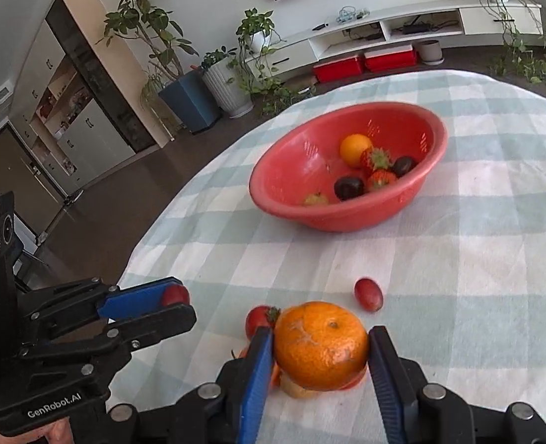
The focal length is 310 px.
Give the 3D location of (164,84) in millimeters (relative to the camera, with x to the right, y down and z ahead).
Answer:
(-1078, -1332, 2594)

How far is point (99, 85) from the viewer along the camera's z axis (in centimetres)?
276.1

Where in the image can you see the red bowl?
(270, 191)

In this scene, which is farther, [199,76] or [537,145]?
[199,76]

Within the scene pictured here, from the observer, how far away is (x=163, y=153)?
290.3 cm

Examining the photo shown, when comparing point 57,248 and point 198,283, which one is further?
point 57,248

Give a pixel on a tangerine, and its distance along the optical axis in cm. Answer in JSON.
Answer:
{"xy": [321, 345], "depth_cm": 10.1}

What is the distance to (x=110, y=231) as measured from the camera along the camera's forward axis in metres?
2.236

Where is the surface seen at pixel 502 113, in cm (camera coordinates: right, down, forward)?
(28.6, -15.3, 29.4)

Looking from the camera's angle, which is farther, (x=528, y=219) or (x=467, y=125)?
(x=467, y=125)

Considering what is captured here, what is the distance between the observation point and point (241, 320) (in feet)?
0.868

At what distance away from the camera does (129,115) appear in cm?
296.1

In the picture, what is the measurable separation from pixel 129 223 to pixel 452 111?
2194mm

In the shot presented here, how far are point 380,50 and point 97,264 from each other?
2453mm

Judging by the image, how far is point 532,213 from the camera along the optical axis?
0.187m

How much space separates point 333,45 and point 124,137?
2.551 meters

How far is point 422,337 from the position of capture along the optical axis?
17.4 cm

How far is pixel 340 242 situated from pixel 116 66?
3310 mm

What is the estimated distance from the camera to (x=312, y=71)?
85.60 inches
